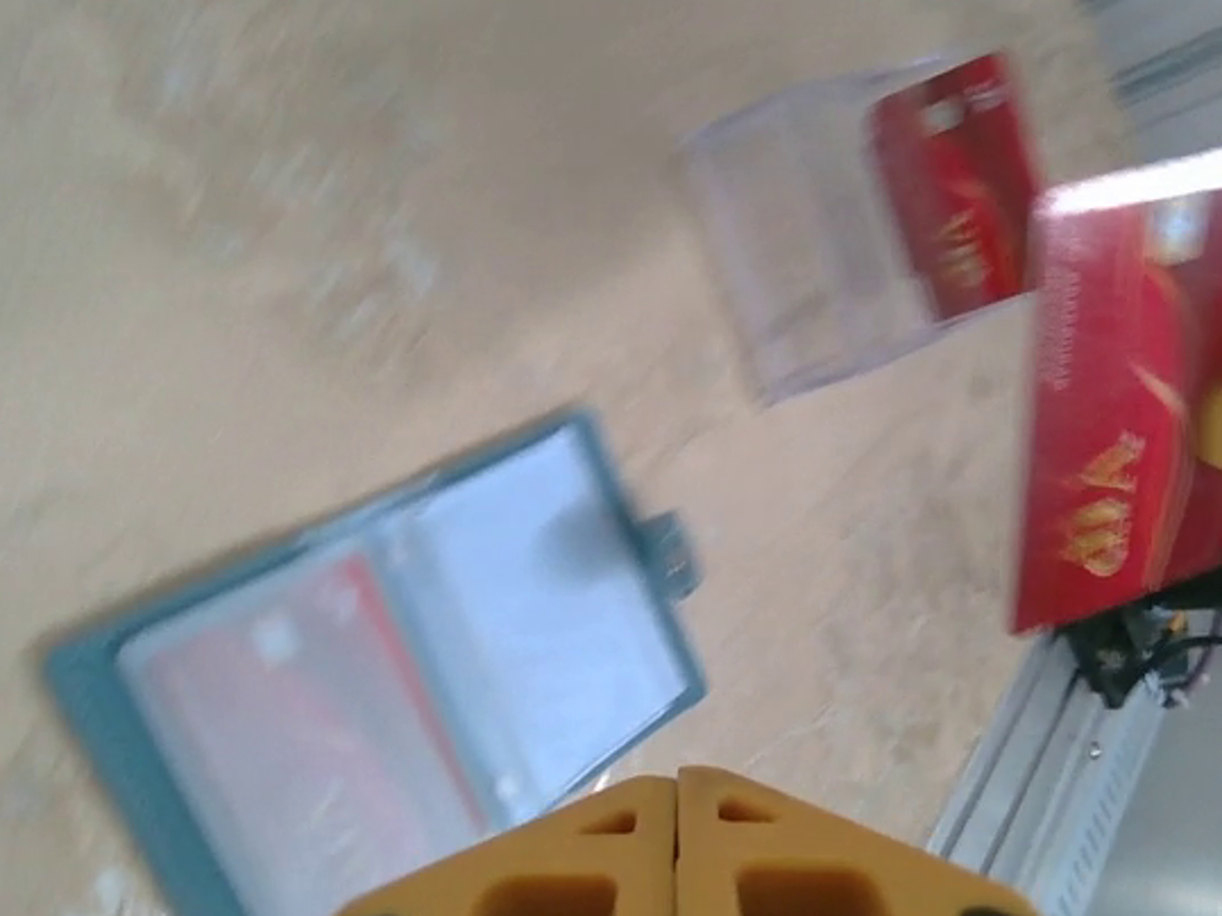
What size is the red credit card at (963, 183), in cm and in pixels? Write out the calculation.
Physical size: about 9.0 cm
Edges: (929, 79), (1002, 298)
Apparent size = sqrt((1002 - 929)^2 + (298 - 79)^2) = 231 px
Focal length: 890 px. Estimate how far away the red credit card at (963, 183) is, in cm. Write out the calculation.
Distance from the camera = focal length * physical size / apparent size = 890 * 9.0 / 231 = 34.7 cm
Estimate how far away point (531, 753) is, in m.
0.255
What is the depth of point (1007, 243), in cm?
34.7
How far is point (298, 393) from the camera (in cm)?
23.1
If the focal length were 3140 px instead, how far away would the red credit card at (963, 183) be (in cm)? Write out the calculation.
Distance from the camera = focal length * physical size / apparent size = 3140 * 9.0 / 231 = 122.3 cm
